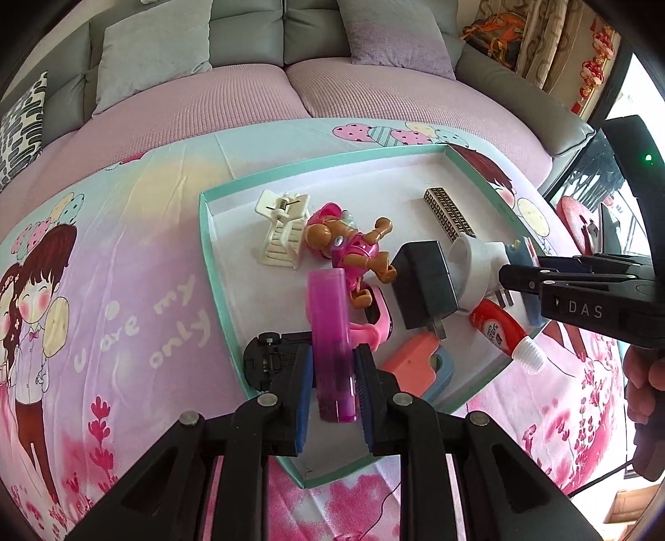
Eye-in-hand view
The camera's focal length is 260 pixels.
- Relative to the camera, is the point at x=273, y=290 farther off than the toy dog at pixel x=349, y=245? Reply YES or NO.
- YES
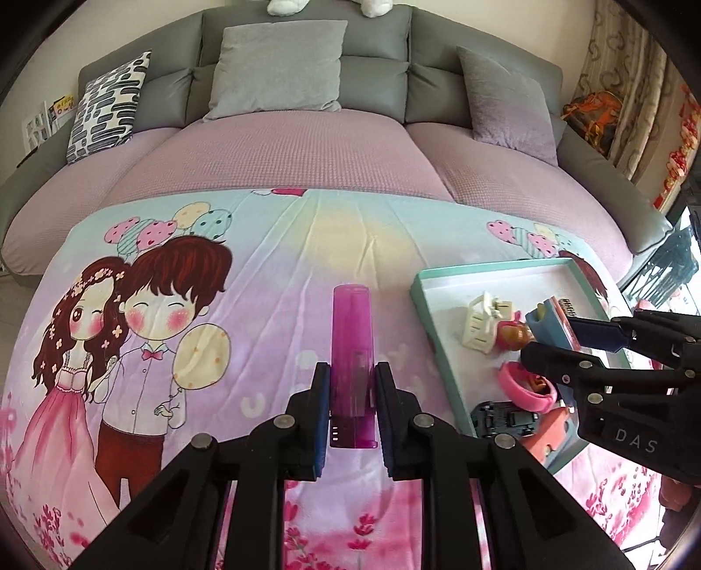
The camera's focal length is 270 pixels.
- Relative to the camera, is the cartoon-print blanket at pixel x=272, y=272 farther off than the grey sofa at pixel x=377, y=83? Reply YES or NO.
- NO
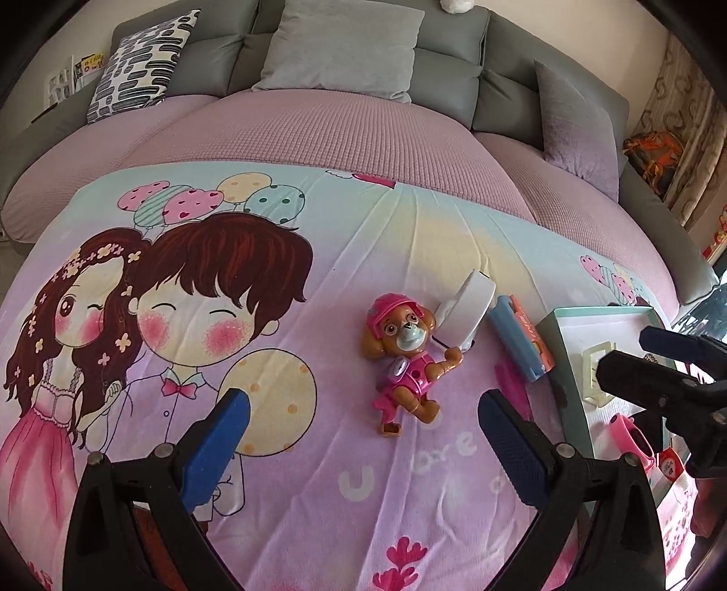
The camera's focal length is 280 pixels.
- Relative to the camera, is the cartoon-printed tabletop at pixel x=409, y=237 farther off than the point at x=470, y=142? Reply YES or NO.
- NO
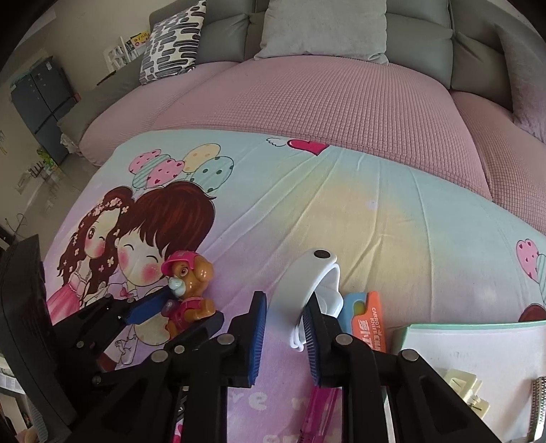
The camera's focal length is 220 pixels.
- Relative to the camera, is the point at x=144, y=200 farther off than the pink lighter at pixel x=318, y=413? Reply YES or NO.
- YES
